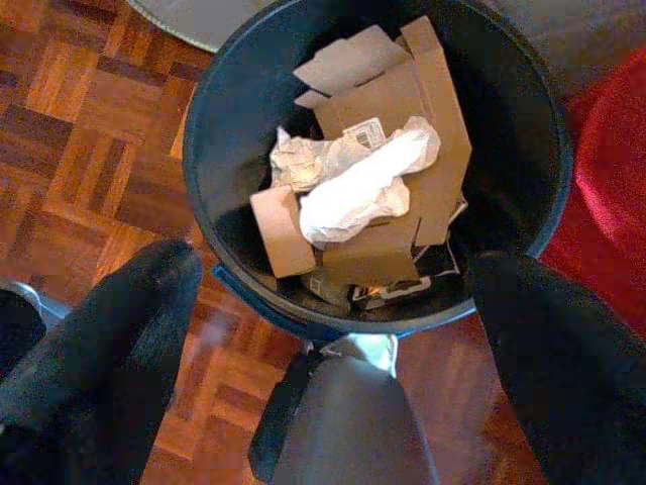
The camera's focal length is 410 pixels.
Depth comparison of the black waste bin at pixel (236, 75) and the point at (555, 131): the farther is the black waste bin at pixel (236, 75).
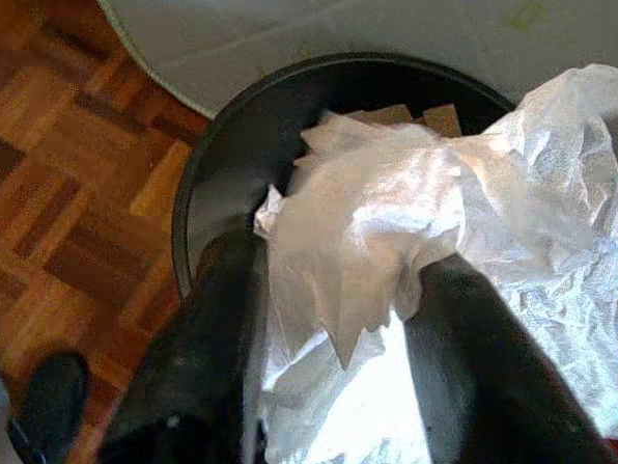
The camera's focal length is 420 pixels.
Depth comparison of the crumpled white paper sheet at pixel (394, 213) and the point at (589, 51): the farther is the point at (589, 51).
